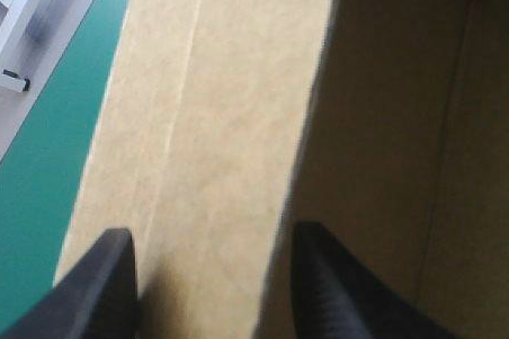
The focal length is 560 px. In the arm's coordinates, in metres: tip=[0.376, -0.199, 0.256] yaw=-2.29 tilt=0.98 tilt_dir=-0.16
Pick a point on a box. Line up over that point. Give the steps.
Box: at (273, 2)
Spot straight below the gripper: (214, 264)
Gap right in the image ~ 0.033 m
Gap up in the image ~ 0.042 m
Image right, in the arm's axes = (cos(yaw), sin(yaw)) = (cos(-2.29), sin(-2.29)) = (-0.659, -0.752)
Image up, in the arm's axes = (-sin(yaw), cos(yaw)) = (0.752, -0.659)
Move = gap right * image right + gap up * image up = 0.033 * (-0.659, -0.752) + 0.042 * (0.752, -0.659) = (0.010, -0.052) m
Target = tip + move = (0.376, -0.199) + (0.010, -0.052) = (0.386, -0.251) m
Distance to move = sqrt(0.010**2 + (-0.052)**2) = 0.053 m
Already lined up (within 0.02 m)? 0.053 >= 0.02, so no
